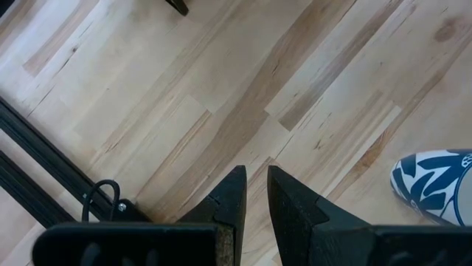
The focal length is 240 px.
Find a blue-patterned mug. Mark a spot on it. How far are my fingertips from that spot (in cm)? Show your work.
Where the fingertips would meet: pixel (259, 176), depth ≈ 11.0 cm
Blue-patterned mug: pixel (435, 184), depth ≈ 21.1 cm
Ahead = object depth - fingertip depth = 21.1 - 11.0 = 10.1 cm
Right of the fingertips ≈ 16.7 cm
Down from the fingertips ≈ 2.5 cm
Straight-line distance = √(ahead² + right² + down²) = √(10.1² + 16.7² + 2.5²) = 19.7 cm
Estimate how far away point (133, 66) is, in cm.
31.5
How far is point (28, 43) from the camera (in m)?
0.323
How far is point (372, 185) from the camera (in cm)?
29.5
